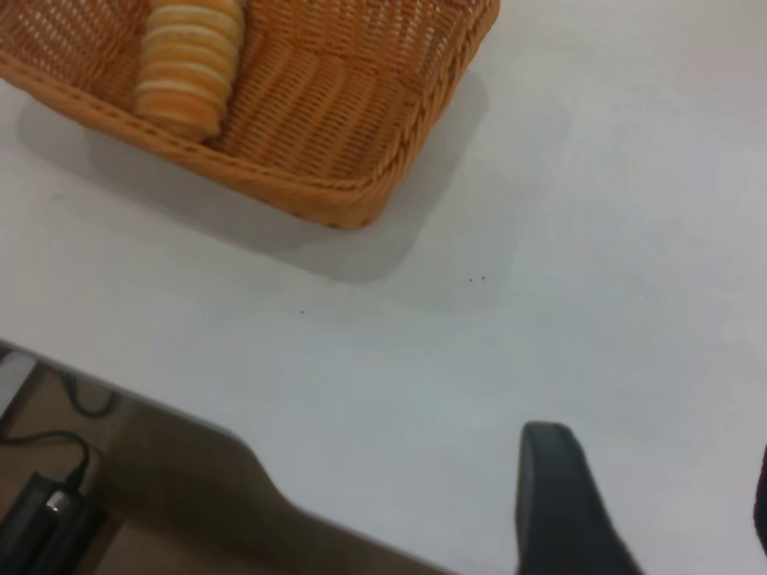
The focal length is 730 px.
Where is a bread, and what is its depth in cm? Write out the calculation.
Position in the image: (193, 36)
Edge pixels: (142, 55), (235, 74)
Span in pixels = √((235 − 142)² + (74 − 55)²) = 95 px
True span ≈ 6.0 cm
Distance = focal length × true span ÷ span in pixels = 730 × 6.0 ÷ 95 = 46.1 cm
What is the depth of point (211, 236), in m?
0.48
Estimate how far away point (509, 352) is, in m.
0.44
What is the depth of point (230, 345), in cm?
44.6
